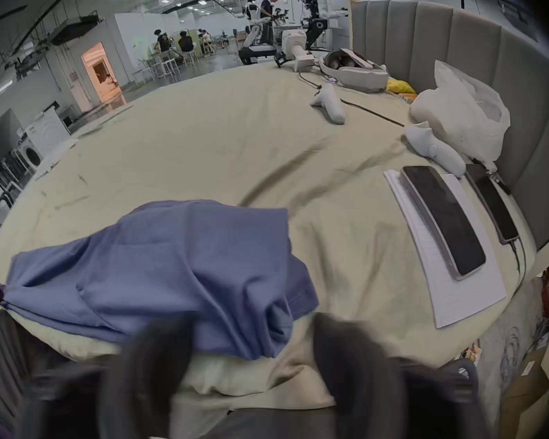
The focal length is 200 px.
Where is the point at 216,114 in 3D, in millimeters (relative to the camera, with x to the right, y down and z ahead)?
(-130, -247, 405)

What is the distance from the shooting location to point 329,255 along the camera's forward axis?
0.618ft

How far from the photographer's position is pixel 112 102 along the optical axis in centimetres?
369.4

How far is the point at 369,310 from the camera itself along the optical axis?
0.15 meters

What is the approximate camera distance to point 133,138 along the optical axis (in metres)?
0.40

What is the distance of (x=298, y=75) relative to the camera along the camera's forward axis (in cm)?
58.3

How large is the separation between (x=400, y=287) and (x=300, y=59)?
2.576ft

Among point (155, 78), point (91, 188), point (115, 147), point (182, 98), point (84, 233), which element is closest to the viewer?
point (84, 233)

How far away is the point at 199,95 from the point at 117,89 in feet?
24.74

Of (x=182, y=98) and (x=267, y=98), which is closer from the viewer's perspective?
(x=267, y=98)

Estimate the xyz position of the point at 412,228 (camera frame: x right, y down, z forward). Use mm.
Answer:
(165, 9, 200)

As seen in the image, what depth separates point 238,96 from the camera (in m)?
0.47

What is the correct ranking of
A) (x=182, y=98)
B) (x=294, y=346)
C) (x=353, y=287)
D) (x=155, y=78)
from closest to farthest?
(x=294, y=346)
(x=353, y=287)
(x=182, y=98)
(x=155, y=78)

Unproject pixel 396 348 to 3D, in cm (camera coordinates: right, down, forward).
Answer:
(11.2, 11.1, 13.0)

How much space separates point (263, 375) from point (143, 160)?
400 mm

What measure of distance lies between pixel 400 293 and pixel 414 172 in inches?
6.76

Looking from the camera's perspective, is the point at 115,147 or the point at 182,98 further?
the point at 182,98

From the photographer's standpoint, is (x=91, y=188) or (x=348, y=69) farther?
(x=348, y=69)

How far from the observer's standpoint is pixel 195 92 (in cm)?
57.3

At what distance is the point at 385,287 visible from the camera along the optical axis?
6.50 inches

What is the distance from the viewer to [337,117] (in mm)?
339

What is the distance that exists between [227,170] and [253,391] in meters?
0.27

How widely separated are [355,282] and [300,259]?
5.8 centimetres
